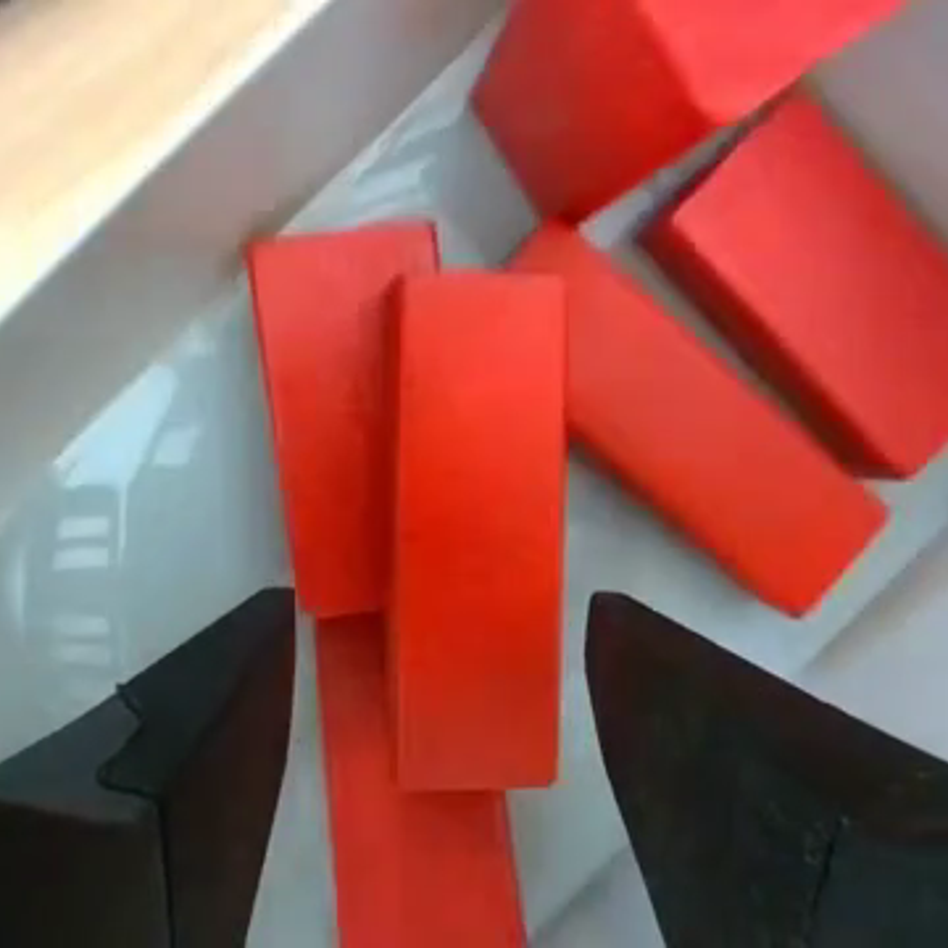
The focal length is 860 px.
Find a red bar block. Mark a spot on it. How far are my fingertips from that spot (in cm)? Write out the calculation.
Where the fingertips would meet: pixel (445, 631), depth ≈ 11.0 cm
Red bar block: pixel (836, 290), depth ≈ 14.5 cm
Forward = object depth - fingertip depth = 14.5 - 11.0 = 3.5 cm
Right of the fingertips ≈ 7.1 cm
Down from the fingertips ≈ -5.2 cm
Total distance = √(forward² + right² + down²) = √(3.5² + 7.1² + (-5.2)²) = 9.5 cm
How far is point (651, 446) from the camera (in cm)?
14.5
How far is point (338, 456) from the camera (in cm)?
14.3
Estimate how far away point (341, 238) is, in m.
0.141
